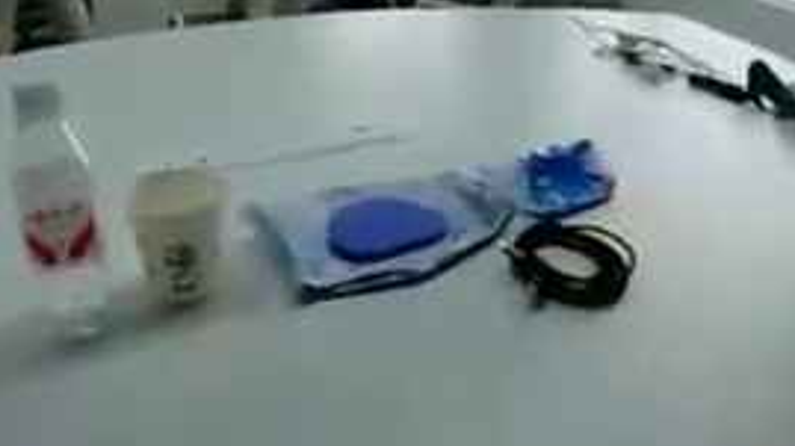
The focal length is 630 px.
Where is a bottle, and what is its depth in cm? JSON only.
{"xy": [54, 205], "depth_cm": 34.4}
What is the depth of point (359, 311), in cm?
44.7
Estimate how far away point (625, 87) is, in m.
0.979
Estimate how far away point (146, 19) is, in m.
3.048
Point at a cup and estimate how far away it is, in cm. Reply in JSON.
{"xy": [178, 231], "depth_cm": 40.0}
